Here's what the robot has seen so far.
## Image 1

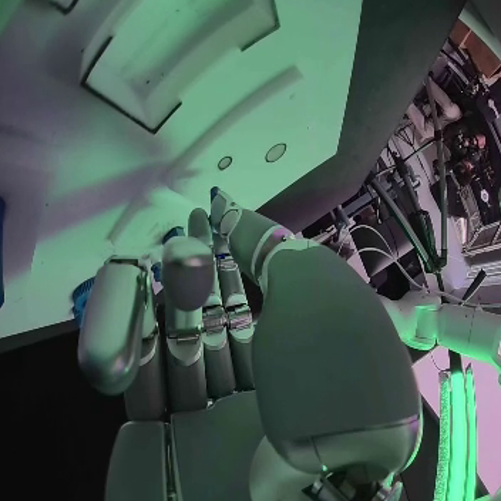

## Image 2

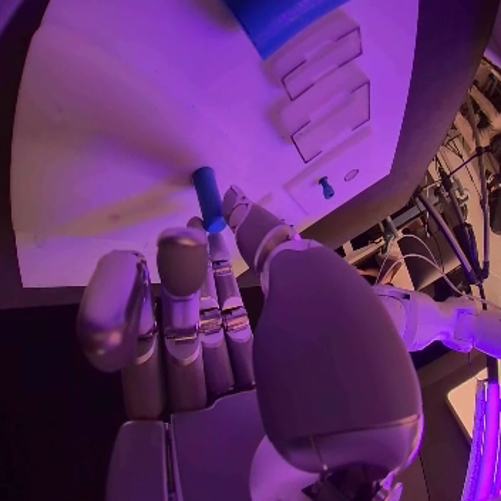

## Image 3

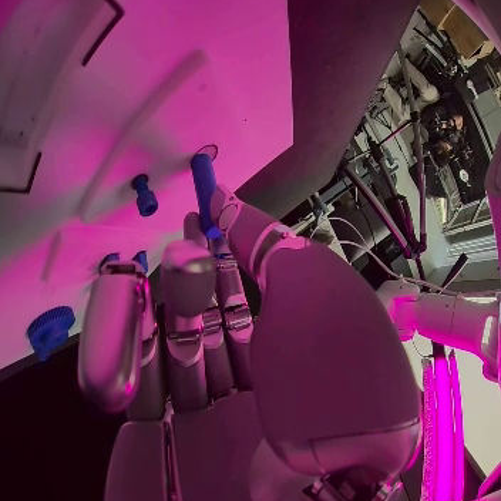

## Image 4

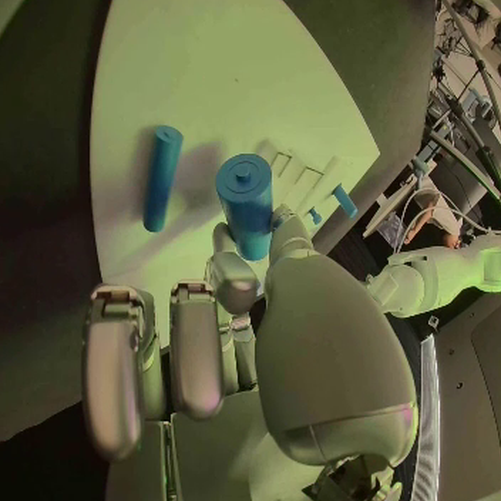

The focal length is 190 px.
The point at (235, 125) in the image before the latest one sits 141 mm from the camera.
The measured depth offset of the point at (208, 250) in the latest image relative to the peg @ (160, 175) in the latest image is 109 mm.
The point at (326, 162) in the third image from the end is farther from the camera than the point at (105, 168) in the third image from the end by 91 mm.
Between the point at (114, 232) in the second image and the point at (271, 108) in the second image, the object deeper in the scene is the point at (114, 232) in the second image.
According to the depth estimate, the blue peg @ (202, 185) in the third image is 126 mm from the camera.
